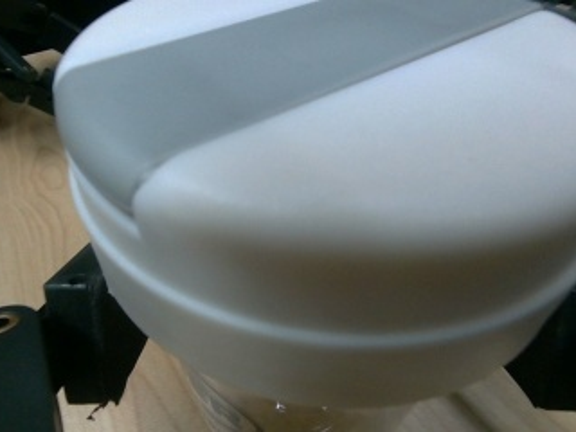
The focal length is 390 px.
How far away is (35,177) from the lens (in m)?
0.212

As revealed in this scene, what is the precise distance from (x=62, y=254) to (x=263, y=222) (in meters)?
0.170

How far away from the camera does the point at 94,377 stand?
0.069 meters

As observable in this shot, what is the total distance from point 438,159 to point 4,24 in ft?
1.005

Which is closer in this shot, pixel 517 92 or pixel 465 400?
pixel 517 92

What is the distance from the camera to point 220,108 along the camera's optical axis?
49 millimetres

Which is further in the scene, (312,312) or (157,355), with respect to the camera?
(157,355)

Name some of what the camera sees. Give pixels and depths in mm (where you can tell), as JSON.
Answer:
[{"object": "grey band", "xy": [265, 81]}, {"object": "white cap", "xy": [355, 206], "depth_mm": 41}]

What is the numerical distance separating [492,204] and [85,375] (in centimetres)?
7.1

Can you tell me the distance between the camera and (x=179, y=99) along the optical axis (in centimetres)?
5.0

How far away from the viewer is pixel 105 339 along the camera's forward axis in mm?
69

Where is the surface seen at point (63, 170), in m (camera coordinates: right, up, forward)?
(-0.128, 0.026, 0.217)

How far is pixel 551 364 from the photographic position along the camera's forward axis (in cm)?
7.0

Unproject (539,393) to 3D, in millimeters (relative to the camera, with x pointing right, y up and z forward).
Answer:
(46, -32, 73)

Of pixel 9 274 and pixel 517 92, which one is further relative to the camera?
pixel 9 274

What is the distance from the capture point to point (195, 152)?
0.044 meters

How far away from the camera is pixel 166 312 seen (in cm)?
5.1

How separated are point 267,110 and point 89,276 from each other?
0.146 ft
